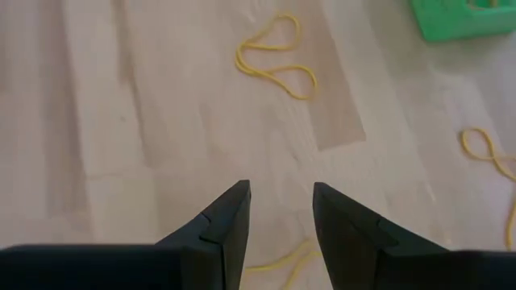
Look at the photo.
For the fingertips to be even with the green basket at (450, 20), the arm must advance 16.3 centimetres.
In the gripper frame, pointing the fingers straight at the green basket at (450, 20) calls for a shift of 16.2 centimetres to the right and 8.0 centimetres up.
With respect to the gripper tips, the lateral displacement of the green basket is 16.2 centimetres to the right.
